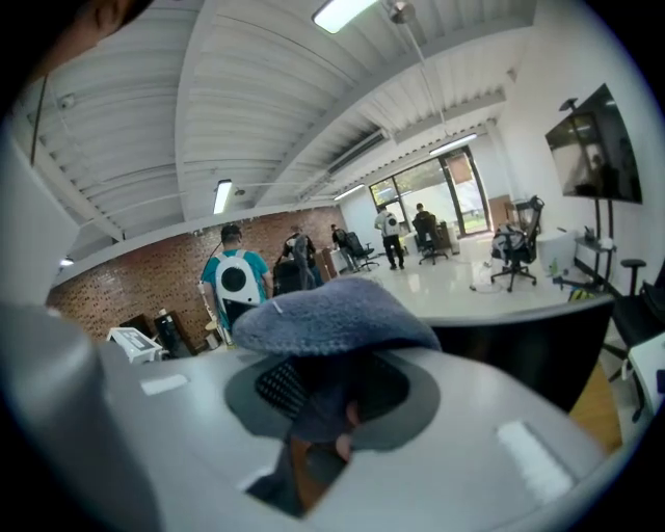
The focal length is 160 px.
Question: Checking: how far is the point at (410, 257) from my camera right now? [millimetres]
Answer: 4209 millimetres.

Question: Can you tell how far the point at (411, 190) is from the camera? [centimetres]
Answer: Somewhere near 456.6 centimetres.

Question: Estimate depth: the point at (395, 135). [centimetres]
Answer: I'd say 266.4 centimetres.

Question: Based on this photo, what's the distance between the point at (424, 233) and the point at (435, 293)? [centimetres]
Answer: Around 149.0 centimetres.

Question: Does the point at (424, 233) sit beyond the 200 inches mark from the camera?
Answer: No.

